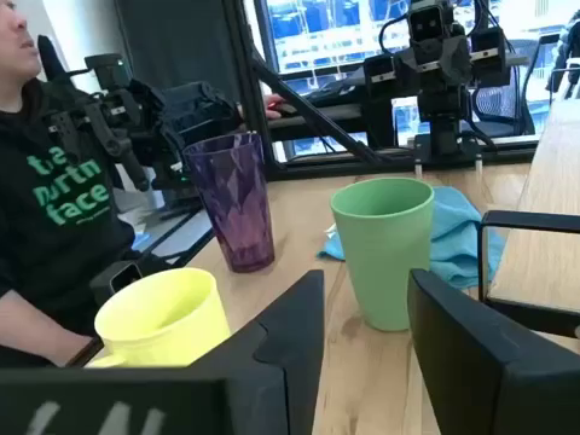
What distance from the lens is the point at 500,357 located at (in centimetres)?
5.7

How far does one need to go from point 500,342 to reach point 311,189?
0.692 meters

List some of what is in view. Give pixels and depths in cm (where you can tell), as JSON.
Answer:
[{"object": "dark hoodie", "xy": [12, 181]}, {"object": "green cup", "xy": [384, 250], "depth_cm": 30.1}]

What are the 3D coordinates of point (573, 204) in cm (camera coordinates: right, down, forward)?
(17.3, -0.8, 22.1)

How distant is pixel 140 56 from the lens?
122.25 inches

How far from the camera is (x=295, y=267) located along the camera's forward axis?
49.7 cm

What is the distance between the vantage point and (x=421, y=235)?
299 millimetres

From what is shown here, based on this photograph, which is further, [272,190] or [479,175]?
[272,190]

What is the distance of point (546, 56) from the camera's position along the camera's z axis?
3.036 meters

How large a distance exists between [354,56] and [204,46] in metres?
1.394

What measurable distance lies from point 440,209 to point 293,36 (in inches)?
142.58

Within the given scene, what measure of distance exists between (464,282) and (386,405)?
0.162m

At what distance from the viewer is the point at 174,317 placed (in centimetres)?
34.6

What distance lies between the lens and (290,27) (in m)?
3.652

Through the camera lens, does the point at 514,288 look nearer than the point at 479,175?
Yes

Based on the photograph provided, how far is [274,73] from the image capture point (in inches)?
29.83

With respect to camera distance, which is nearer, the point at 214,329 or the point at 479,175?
the point at 214,329

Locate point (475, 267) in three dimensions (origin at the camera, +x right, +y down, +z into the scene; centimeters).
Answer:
(19.6, 5.3, 39.5)
